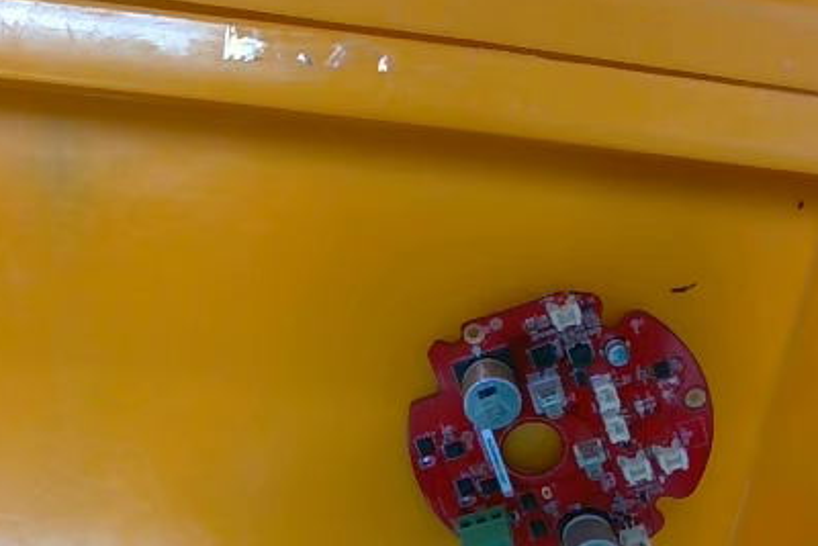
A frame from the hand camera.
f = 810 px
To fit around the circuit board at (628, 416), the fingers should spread 0.091 m.
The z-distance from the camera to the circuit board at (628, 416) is 0.240 m.
